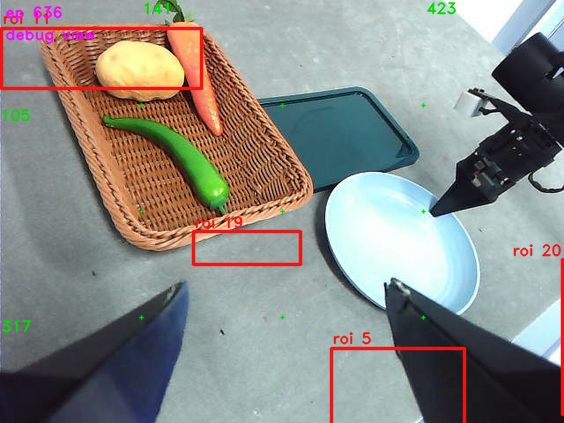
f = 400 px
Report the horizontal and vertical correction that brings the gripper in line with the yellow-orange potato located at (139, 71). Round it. You'd go 16 cm to the left and 6 cm up.
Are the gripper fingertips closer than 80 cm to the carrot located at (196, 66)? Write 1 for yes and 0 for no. 1
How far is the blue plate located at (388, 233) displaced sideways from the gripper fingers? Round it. For the blue plate located at (388, 233): 12 cm to the right.
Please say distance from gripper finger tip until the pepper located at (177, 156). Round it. 31 cm away.
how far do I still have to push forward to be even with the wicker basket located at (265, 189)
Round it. 31 cm in the pointing direction.
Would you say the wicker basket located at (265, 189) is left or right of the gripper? Left for the wicker basket located at (265, 189).
